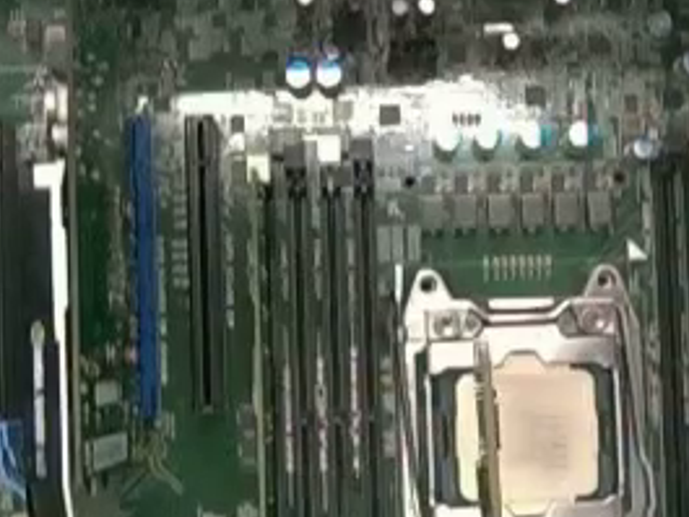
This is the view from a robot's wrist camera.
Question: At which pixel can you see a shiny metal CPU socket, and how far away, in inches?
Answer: (x=518, y=435), 12.0 in

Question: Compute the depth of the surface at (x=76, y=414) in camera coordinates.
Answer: 9.7 in

